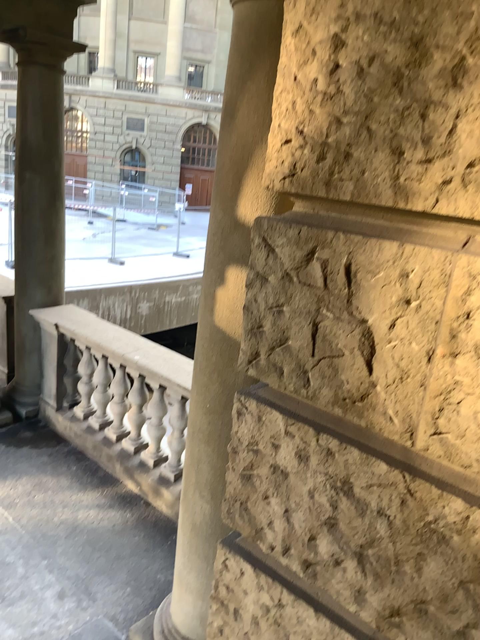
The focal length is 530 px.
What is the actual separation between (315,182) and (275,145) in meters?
0.15

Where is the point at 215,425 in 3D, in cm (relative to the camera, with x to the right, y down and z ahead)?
(-10, 46, 218)

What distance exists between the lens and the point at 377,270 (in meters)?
1.19

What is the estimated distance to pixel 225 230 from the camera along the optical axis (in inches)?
78.1

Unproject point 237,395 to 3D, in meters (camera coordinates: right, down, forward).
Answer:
(0.00, 0.24, 1.57)

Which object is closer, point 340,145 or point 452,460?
point 452,460

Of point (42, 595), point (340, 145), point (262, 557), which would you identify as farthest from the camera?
point (42, 595)

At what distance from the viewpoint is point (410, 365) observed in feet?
3.84

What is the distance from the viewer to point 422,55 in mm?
1071

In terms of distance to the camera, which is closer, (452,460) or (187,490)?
(452,460)

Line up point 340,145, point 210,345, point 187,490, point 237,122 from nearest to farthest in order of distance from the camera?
1. point 340,145
2. point 237,122
3. point 210,345
4. point 187,490

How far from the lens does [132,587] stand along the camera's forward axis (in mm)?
2973

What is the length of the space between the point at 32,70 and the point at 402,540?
425cm

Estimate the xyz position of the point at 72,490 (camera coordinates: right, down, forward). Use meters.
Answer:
(-1.18, 1.25, 3.76)

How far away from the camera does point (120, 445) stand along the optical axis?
4066 mm

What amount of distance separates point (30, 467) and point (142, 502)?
950 mm

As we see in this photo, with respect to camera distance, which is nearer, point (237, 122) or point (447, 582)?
point (447, 582)

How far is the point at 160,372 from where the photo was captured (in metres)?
3.54

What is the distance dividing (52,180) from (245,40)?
3005mm

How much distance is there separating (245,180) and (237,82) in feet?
1.11

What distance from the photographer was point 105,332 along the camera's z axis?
162 inches

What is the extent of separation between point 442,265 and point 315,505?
715 mm

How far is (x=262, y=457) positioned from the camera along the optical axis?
1505mm
